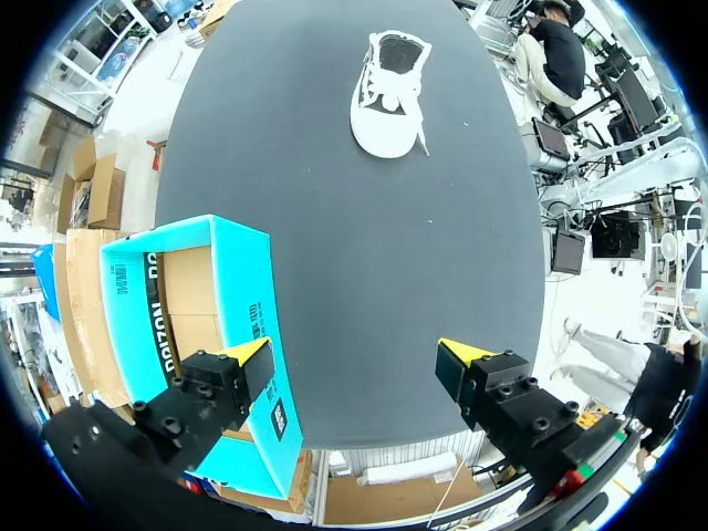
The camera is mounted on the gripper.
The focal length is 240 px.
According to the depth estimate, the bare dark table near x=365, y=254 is 317 mm from the camera.
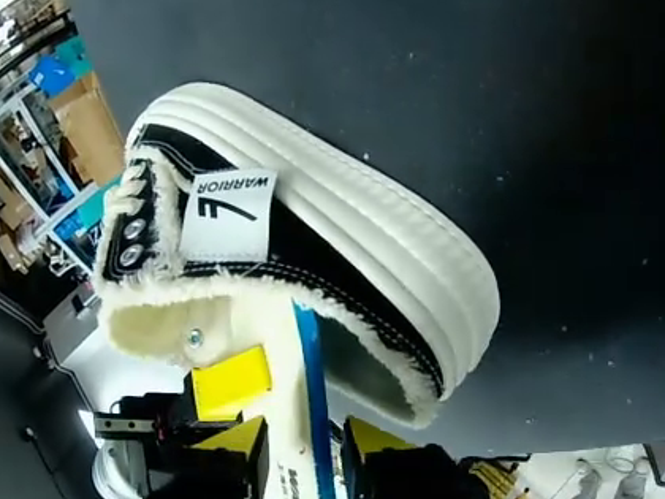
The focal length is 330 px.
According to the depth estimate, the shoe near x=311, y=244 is 108 mm from the camera.
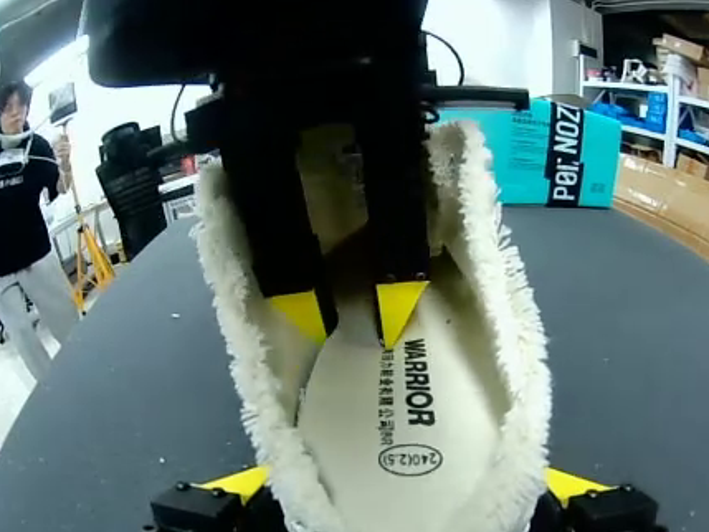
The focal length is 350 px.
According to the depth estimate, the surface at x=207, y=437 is 127 mm from the camera.
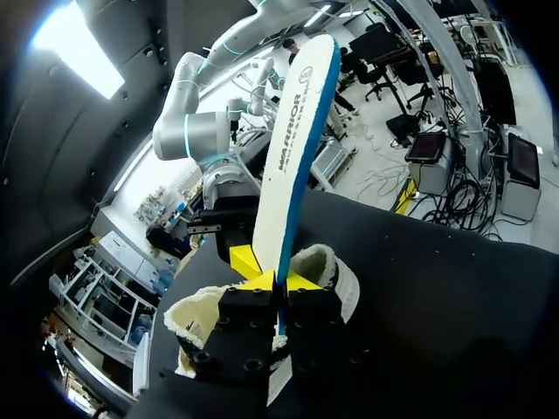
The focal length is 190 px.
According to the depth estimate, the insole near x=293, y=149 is 96 mm from the camera.
